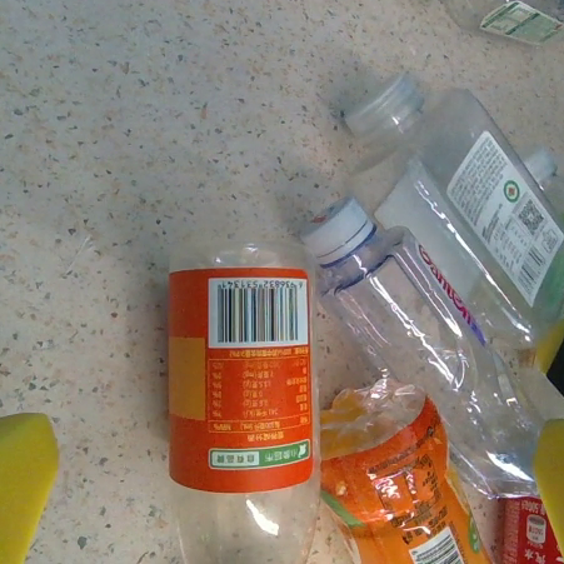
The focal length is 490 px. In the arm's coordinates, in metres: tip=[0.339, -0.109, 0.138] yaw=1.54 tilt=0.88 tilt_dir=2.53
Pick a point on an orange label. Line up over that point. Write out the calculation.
Orange label: pixel (240, 383)
Where the gripper would land: (123, 407)
Error right in the image ≈ 0.024 m
Error up in the image ≈ 0.011 m
Image right, in the arm's axes = (cos(yaw), sin(yaw)) = (cos(1.54), sin(1.54)) = (0.031, 1.000)
Image up, in the arm's axes = (-sin(yaw), cos(yaw)) = (-1.000, 0.031)
Move = error right × image right + error up × image up = 0.024 × (0.031, 1.000) + 0.011 × (-1.000, 0.031) = (-0.010, 0.024) m
Target = tip + move = (0.339, -0.109) + (-0.010, 0.024) = (0.329, -0.085) m
Distance to move = √((-0.010)² + 0.024²) = 0.026 m
Lined up to begin with (within 0.02 m)? 0.026 ≥ 0.02, so no
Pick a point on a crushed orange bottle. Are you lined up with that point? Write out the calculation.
Crushed orange bottle: pixel (407, 482)
Where the gripper would land: (123, 407)
Error right in the image ≈ 0.095 m
Error up in the image ≈ -0.027 m
Image right, in the arm's axes = (cos(yaw), sin(yaw)) = (cos(1.54), sin(1.54)) = (0.031, 1.000)
Image up, in the arm's axes = (-sin(yaw), cos(yaw)) = (-1.000, 0.031)
Move = error right × image right + error up × image up = 0.095 × (0.031, 1.000) + (-0.027) × (-1.000, 0.031) = (0.030, 0.094) m
Target = tip + move = (0.339, -0.109) + (0.030, 0.094) = (0.369, -0.015) m
Distance to move = √(0.030² + 0.094²) = 0.099 m
Lined up (within 0.02 m)? 0.099 ≥ 0.02, so no
